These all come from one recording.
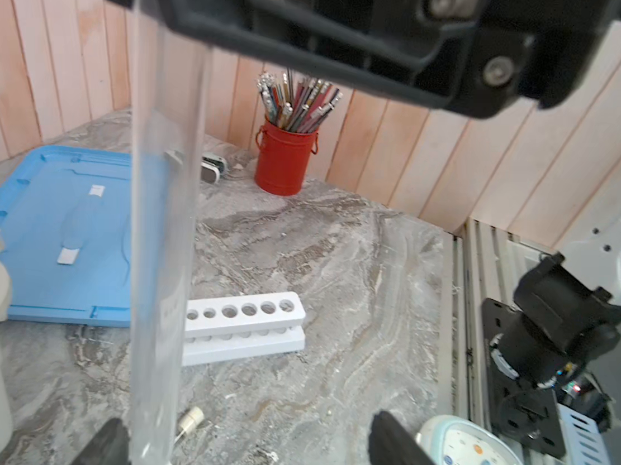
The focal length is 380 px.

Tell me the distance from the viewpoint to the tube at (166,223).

About 79 millimeters

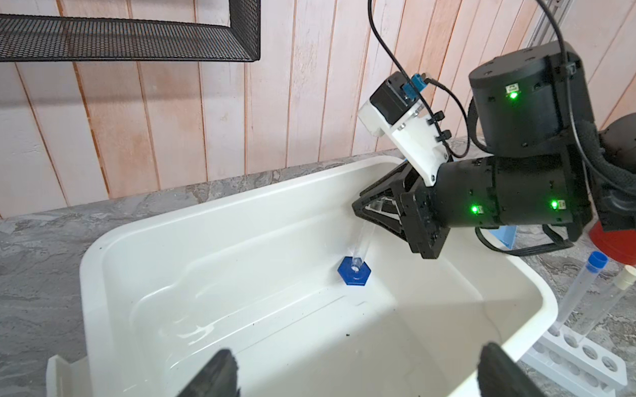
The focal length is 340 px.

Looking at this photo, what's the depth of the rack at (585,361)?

About 379 millimeters

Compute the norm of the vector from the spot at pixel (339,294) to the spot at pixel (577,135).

About 339 millimeters

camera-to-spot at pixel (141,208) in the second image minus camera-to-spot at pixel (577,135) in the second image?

About 349 millimeters

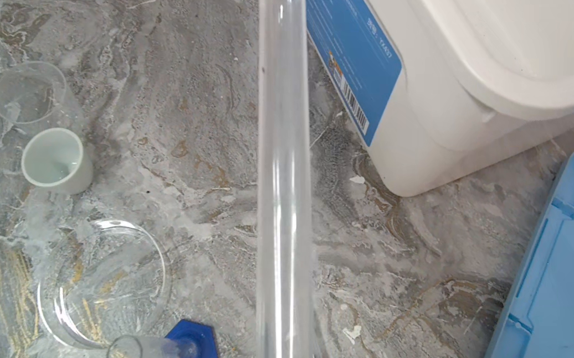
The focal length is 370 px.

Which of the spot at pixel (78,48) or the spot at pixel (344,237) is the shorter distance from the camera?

The spot at pixel (344,237)

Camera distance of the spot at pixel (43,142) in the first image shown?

About 603 millimeters

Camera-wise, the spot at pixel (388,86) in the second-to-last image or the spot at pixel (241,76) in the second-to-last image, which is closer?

The spot at pixel (388,86) in the second-to-last image

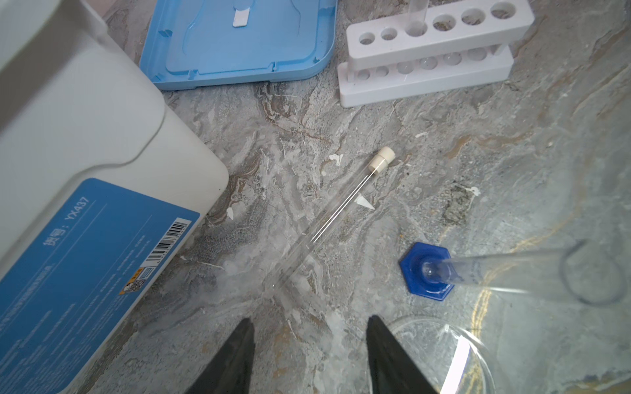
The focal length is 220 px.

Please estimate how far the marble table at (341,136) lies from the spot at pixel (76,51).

About 186 millimeters

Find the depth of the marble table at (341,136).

About 225 millimeters

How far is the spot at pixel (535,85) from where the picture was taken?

About 205 millimeters

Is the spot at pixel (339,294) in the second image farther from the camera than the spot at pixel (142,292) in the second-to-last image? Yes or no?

Yes

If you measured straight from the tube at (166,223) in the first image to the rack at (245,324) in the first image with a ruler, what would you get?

About 327 millimeters

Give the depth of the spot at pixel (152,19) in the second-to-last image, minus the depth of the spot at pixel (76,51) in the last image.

289 millimeters

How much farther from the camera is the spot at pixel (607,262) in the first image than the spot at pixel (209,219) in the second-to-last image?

105 millimeters

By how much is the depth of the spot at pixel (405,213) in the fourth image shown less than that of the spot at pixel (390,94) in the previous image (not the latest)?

51 millimeters

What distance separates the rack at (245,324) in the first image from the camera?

About 391 millimeters

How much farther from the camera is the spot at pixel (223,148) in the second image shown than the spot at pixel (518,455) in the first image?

159 millimeters

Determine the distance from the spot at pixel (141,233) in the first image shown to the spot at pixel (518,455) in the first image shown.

About 476 millimeters

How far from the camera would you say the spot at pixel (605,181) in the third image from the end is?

About 200 millimeters

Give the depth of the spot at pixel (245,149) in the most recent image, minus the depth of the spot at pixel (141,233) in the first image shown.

162 millimeters

